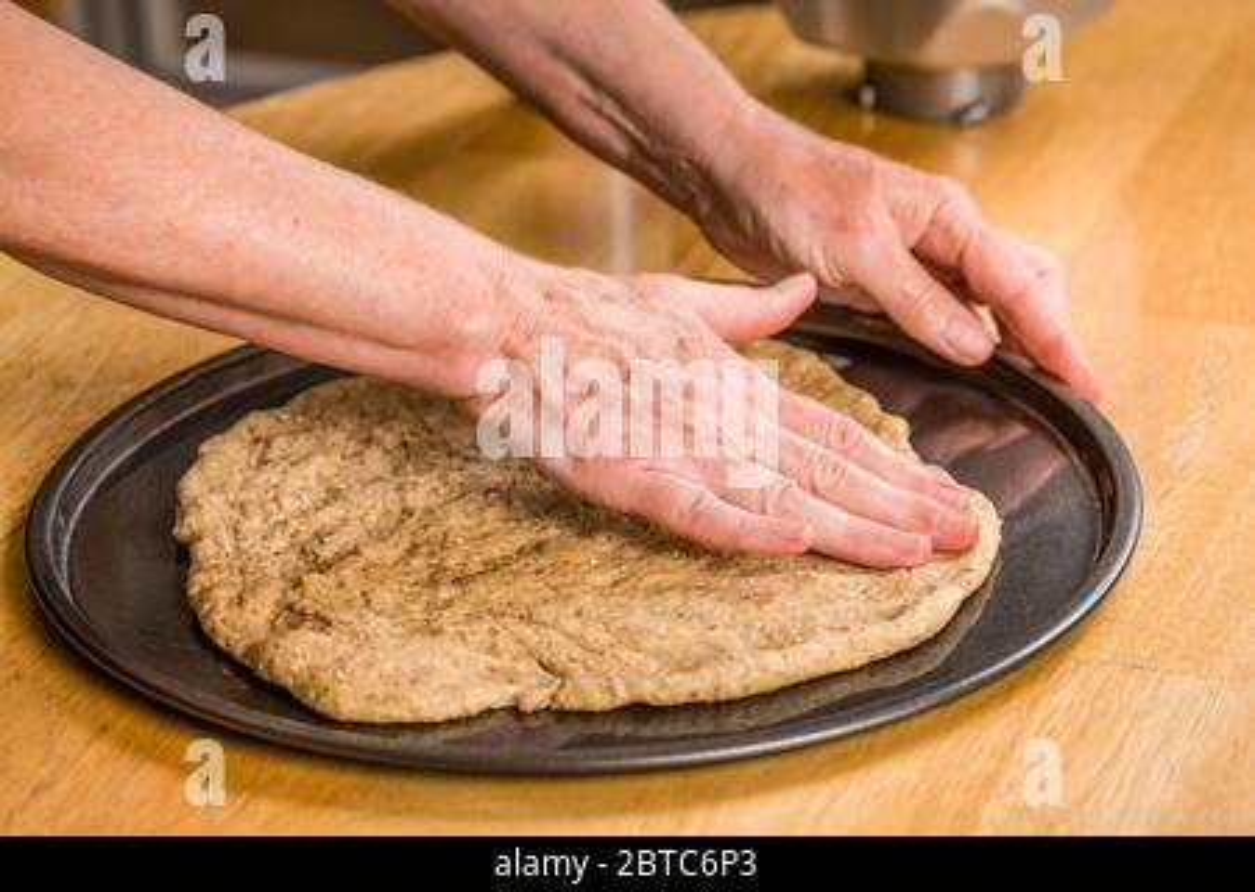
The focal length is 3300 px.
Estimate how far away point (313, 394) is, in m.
1.176
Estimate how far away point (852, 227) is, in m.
1.223
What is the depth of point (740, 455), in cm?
106.3
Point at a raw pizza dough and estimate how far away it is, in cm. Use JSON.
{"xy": [511, 572], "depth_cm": 104.9}
